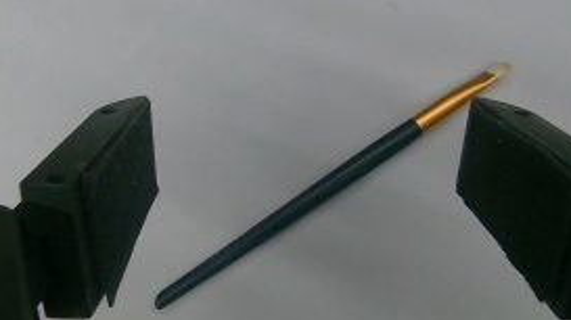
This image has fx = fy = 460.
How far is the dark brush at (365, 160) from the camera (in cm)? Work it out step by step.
Real span ≈ 15.5 cm
Opposite edges: (155, 302), (507, 65)
Span in pixels = √((507 - 155)² + (302 - 65)²) = 424 px
Depth = focal length × real span / span in pixels = 460 × 15.5 / 424 = 16.8 cm
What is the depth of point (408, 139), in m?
0.162
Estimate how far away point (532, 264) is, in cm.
7.9
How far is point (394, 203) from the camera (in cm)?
16.1
